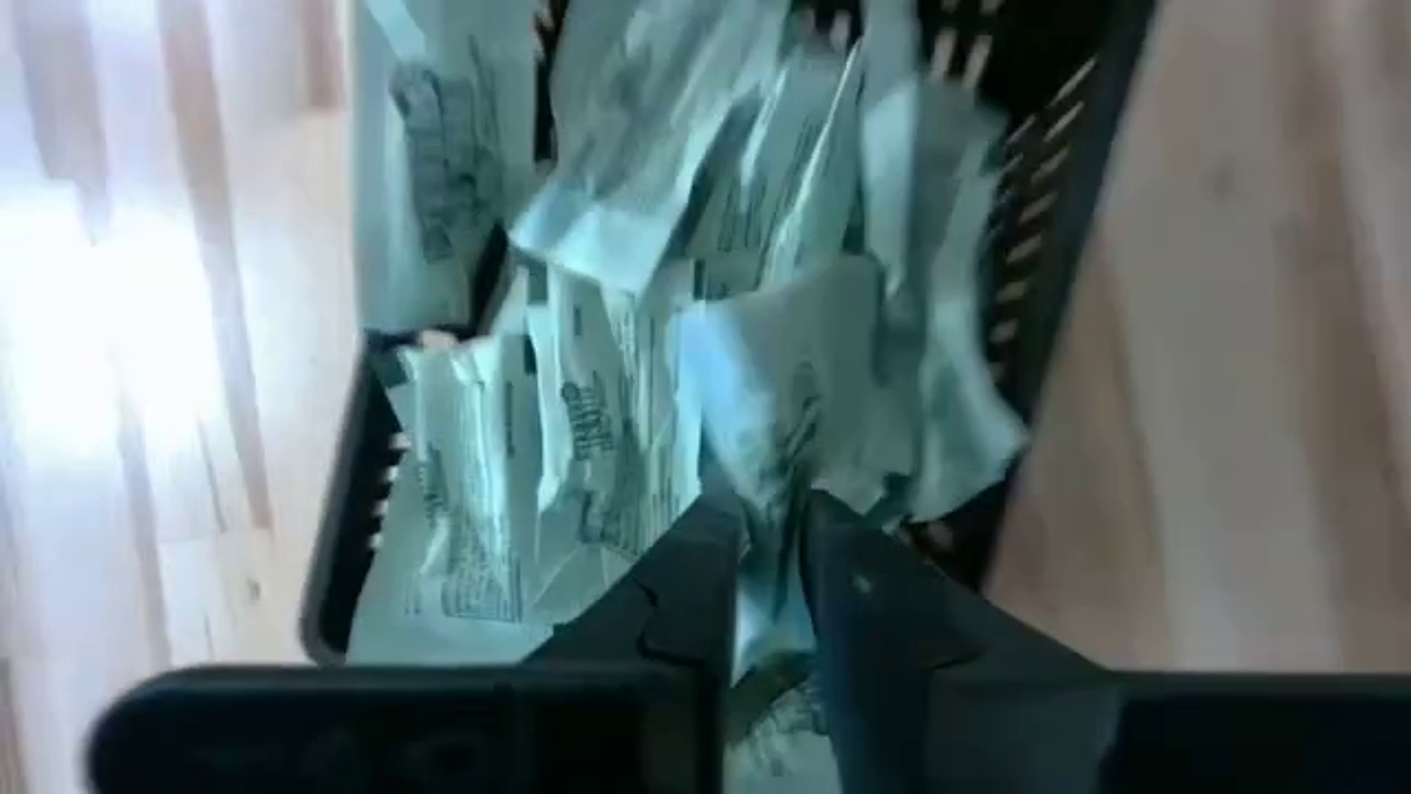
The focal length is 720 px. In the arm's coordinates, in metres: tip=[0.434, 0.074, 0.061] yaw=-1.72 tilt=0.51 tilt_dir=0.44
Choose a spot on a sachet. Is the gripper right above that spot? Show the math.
Sachet: pixel (777, 420)
Going straight down, the gripper lands at: (777, 527)
Error right in the picture: about 0.002 m
Error up in the picture: about 0.016 m
Picture right, in the arm's axes = (cos(yaw), sin(yaw)) = (cos(-1.72), sin(-1.72)) = (-0.149, -0.989)
Picture up, in the arm's axes = (-sin(yaw), cos(yaw)) = (0.989, -0.149)
Move = error right * picture right + error up * picture up = 0.002 * (-0.149, -0.989) + 0.016 * (0.989, -0.149) = (0.016, -0.004) m
New position = tip + move = (0.434, 0.074) + (0.016, -0.004) = (0.450, 0.070) m
Distance to move = sqrt(0.016^2 + (-0.004)^2) = 0.016 m
Lined up (within 0.02 m)? 0.016 < 0.02, so yes
